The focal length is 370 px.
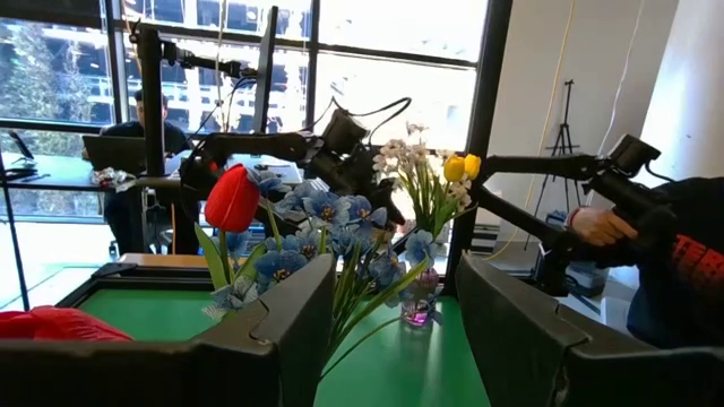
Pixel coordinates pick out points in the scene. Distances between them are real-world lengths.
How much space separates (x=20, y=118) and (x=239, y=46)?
1.892 metres

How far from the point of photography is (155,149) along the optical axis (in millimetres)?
1054

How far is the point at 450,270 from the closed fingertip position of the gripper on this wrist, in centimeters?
73.8

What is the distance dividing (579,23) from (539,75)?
50.9 centimetres

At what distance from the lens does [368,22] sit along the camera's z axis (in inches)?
127.05

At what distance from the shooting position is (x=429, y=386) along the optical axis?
0.549 meters

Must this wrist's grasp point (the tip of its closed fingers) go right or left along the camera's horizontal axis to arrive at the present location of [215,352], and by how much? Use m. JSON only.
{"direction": "left", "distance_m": 0.027}

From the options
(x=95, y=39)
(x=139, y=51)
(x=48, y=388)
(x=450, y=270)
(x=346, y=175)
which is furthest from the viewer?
(x=95, y=39)

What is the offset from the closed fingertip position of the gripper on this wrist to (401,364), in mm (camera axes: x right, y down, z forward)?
(48, 236, 481)

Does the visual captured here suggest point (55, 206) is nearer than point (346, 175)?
No

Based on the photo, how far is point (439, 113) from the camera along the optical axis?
11.365ft

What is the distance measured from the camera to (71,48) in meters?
2.967

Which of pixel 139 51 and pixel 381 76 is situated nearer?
pixel 139 51

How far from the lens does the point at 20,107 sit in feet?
9.883

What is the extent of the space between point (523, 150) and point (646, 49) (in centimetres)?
128.7

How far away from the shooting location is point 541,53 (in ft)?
10.292

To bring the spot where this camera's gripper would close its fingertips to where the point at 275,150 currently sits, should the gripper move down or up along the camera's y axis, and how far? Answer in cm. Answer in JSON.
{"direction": "up", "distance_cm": 12.8}

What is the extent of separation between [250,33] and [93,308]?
310.4 centimetres

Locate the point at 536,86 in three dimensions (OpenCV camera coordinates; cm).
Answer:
(151.3, -106.3, 321.1)

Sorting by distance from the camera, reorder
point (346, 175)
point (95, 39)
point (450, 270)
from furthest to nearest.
1. point (95, 39)
2. point (450, 270)
3. point (346, 175)

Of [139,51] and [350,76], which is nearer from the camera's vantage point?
[139,51]

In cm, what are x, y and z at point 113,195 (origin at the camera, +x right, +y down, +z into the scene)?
(-139.0, -6.6, 200.5)

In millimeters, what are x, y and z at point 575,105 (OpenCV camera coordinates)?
(1875, -904, 3246)

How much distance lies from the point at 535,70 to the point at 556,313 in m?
3.636

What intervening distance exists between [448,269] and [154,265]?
0.662m

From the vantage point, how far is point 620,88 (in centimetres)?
318.9

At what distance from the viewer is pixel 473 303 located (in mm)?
92
